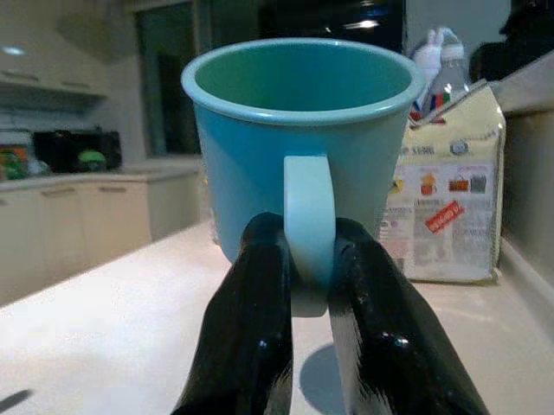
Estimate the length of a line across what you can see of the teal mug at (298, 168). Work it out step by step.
True span ≈ 7.4 cm
Endpoints: (199, 137), (386, 197)
Span in the image = √((386 − 199)² + (197 − 137)²) = 196 px
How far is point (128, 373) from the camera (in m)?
0.270
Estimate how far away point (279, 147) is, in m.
0.099
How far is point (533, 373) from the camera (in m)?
0.248
